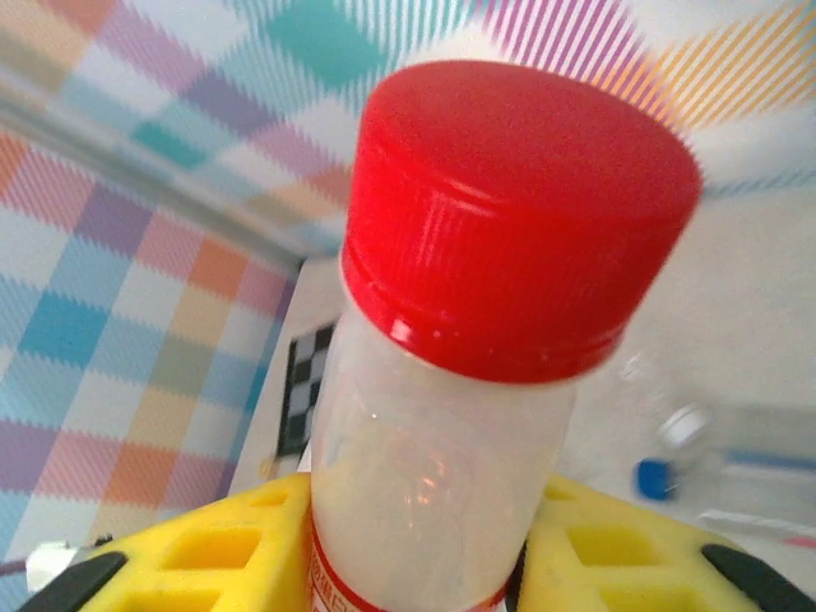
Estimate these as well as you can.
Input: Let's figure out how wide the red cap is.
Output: Something like 3.3 cm.
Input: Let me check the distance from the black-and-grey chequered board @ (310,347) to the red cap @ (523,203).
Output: They're about 69.7 cm apart.
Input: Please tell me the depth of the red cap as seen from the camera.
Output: About 4.4 cm.
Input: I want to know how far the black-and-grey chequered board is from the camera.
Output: It's roughly 72.3 cm from the lens.
